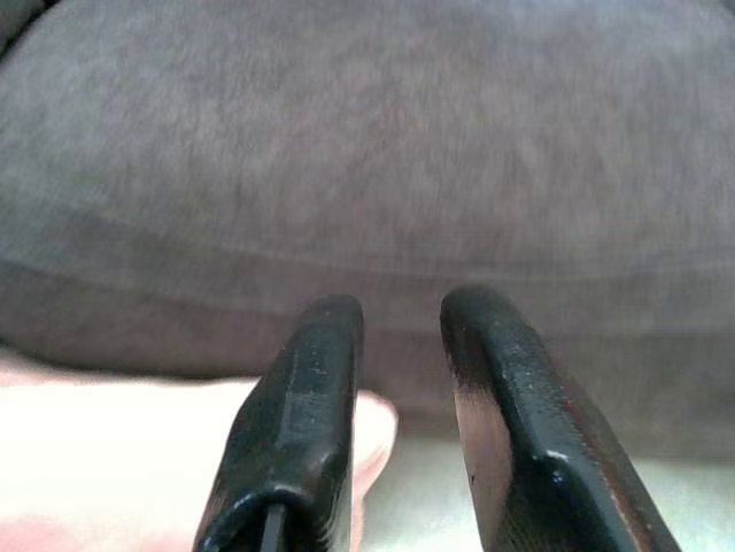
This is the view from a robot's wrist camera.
If I'm looking through this camera, how far away is the spot at pixel (492,221) (inches)? A rough figure will do. Answer in JSON.
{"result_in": 9}
Tell me how far into the scene the spot at pixel (26,342) sits, measured from the camera. [inches] A rough figure will do. Answer in JSON.
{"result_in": 11}
camera to the spot at pixel (610,398) distance pls
[inches] A rough figure will do. Answer in JSON.
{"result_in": 12}
how far is the spot at pixel (26,342) from the spot at pixel (610,398) in real life
[inches] A rough figure will do. Answer in JSON.
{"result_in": 15}
Say the depth of the spot at pixel (688,342). [inches] A rough figure will do. Answer in JSON.
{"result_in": 10}
I want to know how far the spot at pixel (570,138) is from the camera. [inches] A rough figure will do. Answer in JSON.
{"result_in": 9}
I'd like to know the distance between the spot at pixel (492,221) and the spot at pixel (688,342). [inches] A rough figure will do. Answer in JSON.
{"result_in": 5}
I'd like the distance from the camera to the spot at pixel (574,188). [inches] A rough figure will do. Answer in JSON.
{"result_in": 9}
